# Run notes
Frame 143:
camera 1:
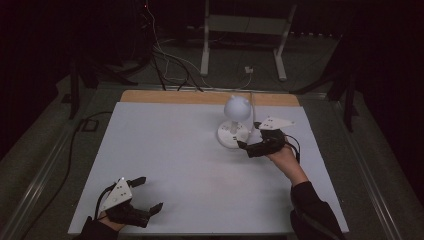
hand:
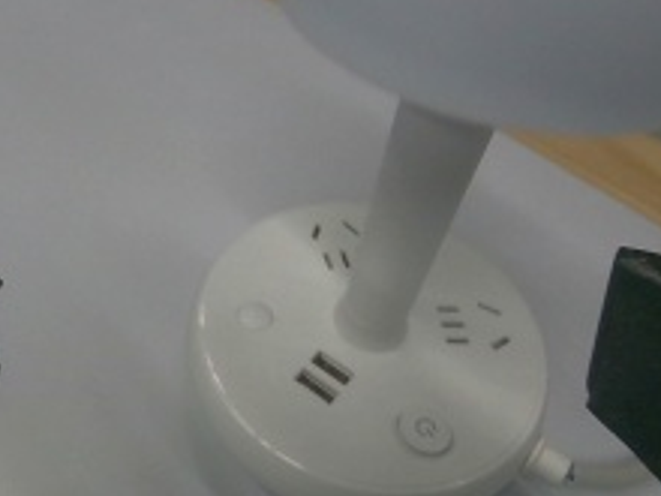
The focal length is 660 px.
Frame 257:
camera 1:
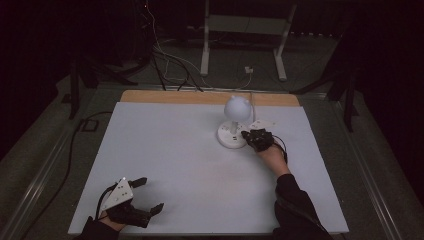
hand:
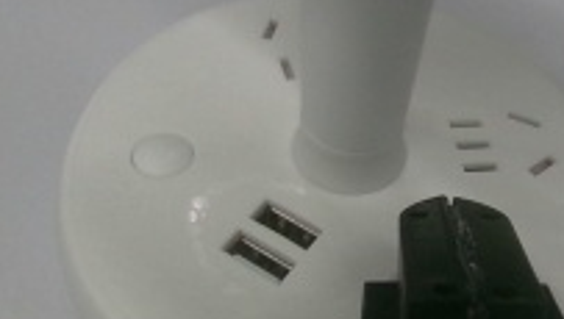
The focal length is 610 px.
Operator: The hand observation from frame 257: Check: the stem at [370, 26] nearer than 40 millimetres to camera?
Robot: No
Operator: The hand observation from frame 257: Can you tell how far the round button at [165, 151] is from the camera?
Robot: 130 millimetres
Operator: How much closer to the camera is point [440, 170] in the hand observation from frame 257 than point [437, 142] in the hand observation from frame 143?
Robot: 31 millimetres
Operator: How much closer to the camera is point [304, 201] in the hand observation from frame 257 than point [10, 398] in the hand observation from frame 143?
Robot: 88 millimetres
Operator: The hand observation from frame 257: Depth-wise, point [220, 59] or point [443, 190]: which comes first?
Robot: Point [443, 190]
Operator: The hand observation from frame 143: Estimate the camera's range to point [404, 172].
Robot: 165 millimetres
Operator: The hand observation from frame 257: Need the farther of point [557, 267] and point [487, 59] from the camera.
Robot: Point [487, 59]
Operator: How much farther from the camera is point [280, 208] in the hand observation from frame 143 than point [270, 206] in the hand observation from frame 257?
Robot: 170 millimetres
